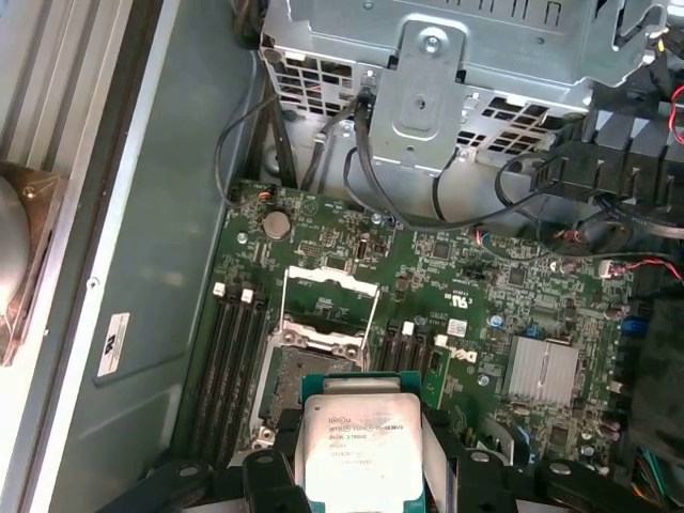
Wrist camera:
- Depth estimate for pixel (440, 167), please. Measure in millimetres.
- About 235 millimetres.
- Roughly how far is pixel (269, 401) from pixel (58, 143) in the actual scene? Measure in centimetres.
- Looks like 27.5 centimetres.
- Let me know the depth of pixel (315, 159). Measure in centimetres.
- I'd estimate 33.3 centimetres.
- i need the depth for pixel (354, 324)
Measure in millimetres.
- Close to 311 millimetres.
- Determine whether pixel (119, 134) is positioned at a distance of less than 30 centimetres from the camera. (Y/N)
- Y.
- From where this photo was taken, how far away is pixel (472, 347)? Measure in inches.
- Roughly 12.1 inches.
